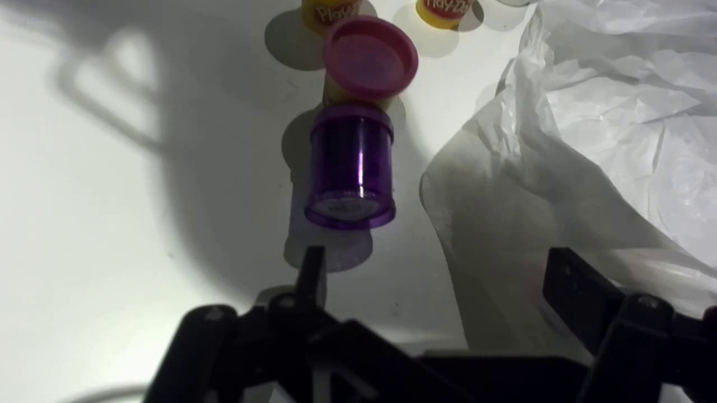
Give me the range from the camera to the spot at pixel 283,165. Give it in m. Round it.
It's roughly 0.23 meters from the lens.

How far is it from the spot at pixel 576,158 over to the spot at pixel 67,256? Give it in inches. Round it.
Looks like 9 inches.

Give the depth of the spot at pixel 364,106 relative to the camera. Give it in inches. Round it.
Estimated at 8 inches.

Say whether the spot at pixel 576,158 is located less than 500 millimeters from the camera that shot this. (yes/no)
yes

